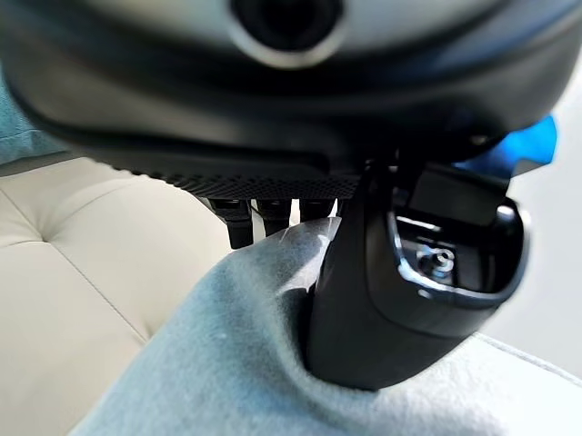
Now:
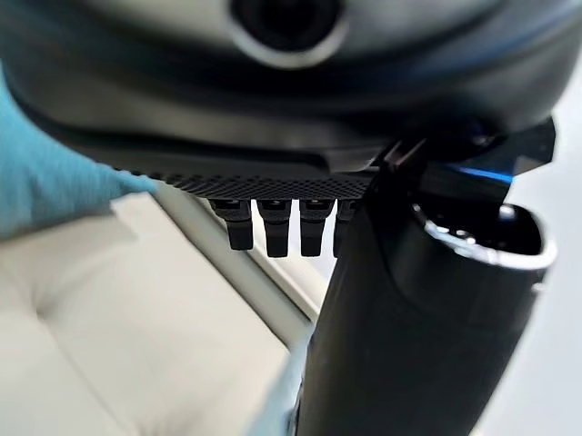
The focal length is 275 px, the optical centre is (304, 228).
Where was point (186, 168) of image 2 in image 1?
on the gripper
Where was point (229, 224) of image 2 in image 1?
on the gripper
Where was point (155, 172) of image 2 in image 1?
on the gripper
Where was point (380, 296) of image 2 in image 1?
on the gripper
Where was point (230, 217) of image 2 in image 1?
on the gripper
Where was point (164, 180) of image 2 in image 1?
on the gripper
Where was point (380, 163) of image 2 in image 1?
on the gripper
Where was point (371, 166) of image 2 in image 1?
on the gripper
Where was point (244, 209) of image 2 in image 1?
on the gripper
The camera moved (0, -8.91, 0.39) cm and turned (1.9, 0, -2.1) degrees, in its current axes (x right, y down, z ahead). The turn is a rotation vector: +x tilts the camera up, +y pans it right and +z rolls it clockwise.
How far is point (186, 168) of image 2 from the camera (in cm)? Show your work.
Match in image 1: it moves with the camera, so can't triangulate
Depth by eye ≈ 7.0 cm
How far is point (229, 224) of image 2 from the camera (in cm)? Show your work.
Match in image 1: it moves with the camera, so can't triangulate
Depth by eye ≈ 14.7 cm
